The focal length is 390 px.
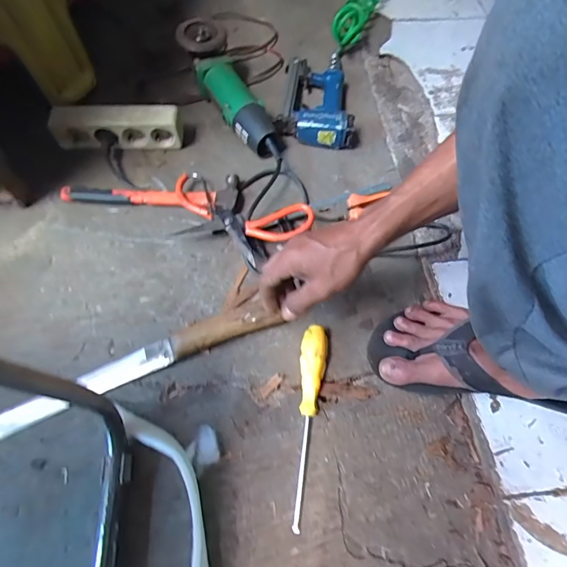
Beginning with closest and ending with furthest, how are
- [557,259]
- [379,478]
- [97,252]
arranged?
[557,259] → [379,478] → [97,252]

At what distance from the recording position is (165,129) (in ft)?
2.027

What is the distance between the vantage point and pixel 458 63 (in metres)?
0.776

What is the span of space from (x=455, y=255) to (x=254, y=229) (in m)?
0.299

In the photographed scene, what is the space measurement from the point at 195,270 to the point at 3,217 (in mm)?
295

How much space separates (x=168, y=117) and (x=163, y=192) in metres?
0.123

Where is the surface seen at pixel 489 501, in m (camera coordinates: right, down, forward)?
(0.228, 0.241, 0.434)

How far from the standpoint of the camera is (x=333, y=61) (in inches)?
29.89

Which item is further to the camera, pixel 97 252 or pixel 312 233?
pixel 97 252

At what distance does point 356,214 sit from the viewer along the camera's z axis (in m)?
0.590

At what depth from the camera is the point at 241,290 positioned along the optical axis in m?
0.542

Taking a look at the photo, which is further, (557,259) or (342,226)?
(342,226)

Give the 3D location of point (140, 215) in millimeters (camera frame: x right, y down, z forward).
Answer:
(-215, -102, 591)

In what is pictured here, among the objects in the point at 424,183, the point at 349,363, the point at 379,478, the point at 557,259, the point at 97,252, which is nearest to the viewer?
the point at 557,259

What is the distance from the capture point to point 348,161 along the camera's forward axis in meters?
0.665

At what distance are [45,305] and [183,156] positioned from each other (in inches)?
12.13

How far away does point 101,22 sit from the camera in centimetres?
81.5

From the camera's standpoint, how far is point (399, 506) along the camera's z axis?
0.429m

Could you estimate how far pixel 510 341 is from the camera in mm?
372

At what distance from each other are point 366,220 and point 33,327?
16.94 inches

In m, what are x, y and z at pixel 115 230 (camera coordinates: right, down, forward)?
(-0.246, -0.077, 0.574)

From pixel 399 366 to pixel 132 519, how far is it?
334mm

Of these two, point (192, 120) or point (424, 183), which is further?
point (192, 120)
